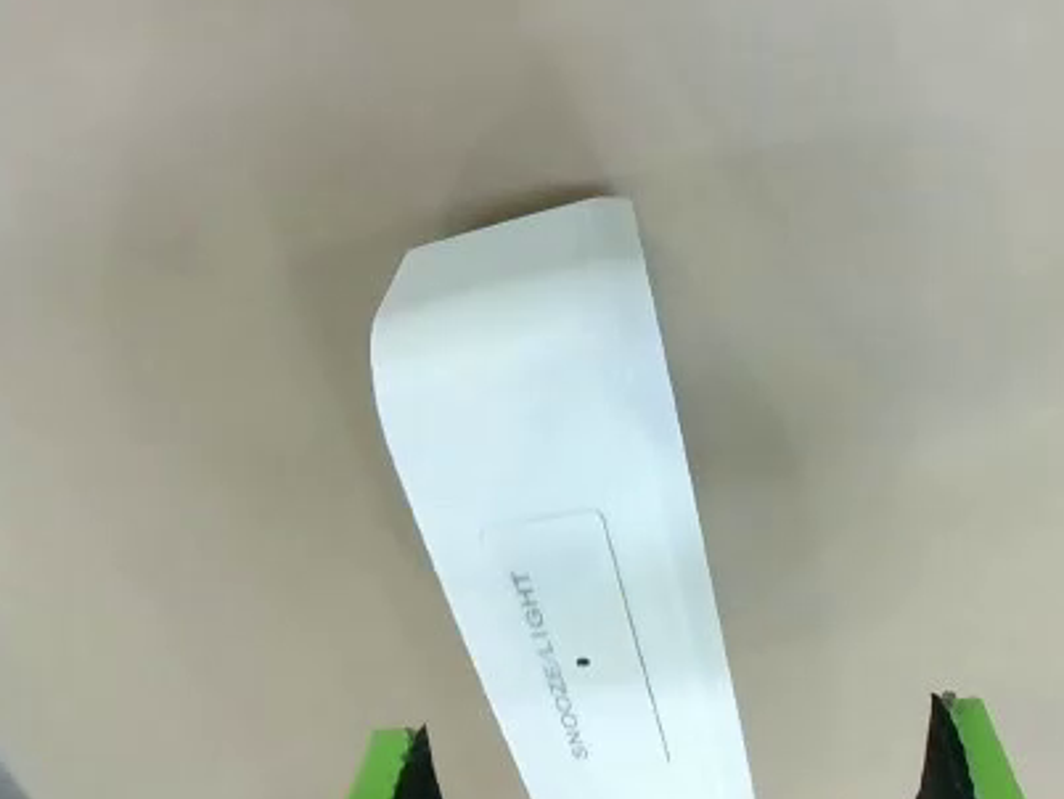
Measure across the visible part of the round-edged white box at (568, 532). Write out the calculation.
Real span ≈ 4.7 cm
Edge pixels: (429, 562), (696, 506)
Apparent span = √((696 - 429)² + (562 - 506)²) = 273 px
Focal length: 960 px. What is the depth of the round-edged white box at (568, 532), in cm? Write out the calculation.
Distance = focal length × real span / apparent span = 960 × 4.7 / 273 = 16.5 cm
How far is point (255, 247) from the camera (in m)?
0.21
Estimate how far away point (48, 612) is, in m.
0.25
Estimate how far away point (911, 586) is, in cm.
26.9
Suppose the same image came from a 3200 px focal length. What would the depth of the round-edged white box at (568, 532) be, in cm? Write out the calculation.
Distance = focal length × real span / apparent span = 3200 × 4.7 / 273 = 55.1 cm
